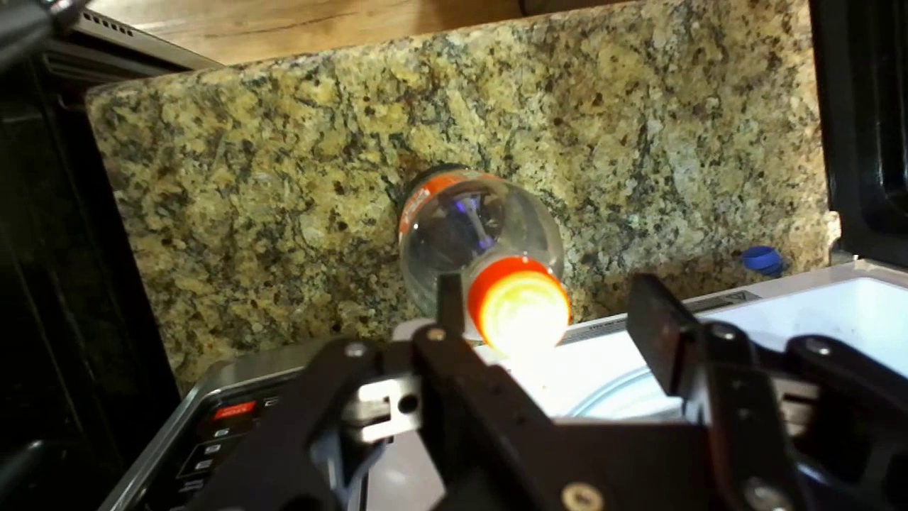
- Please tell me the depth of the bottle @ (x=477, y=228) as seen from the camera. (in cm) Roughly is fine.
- 21 cm
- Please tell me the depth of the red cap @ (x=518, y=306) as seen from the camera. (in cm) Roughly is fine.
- 16 cm
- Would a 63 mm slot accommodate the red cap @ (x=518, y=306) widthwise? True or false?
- True
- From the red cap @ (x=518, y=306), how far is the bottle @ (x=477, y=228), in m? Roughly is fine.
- 0.06 m
